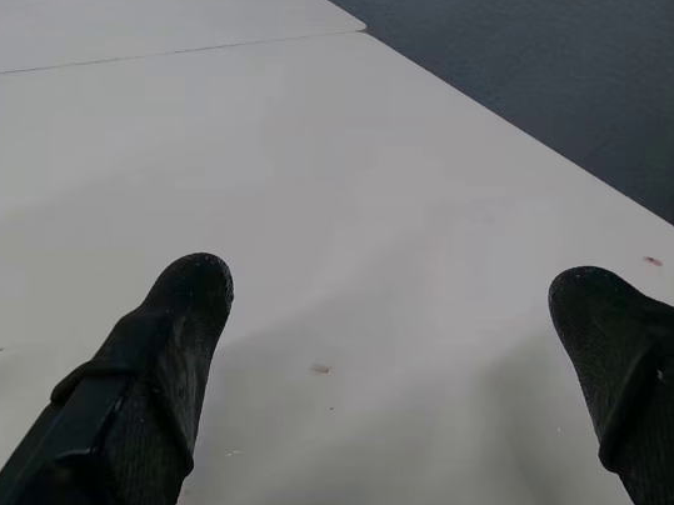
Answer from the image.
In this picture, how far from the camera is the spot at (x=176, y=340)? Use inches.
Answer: 2.9in.
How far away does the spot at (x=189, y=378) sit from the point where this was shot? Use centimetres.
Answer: 7.9cm.
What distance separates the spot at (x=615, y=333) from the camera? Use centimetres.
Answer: 7.8cm.
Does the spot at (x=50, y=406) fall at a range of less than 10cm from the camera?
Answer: Yes.
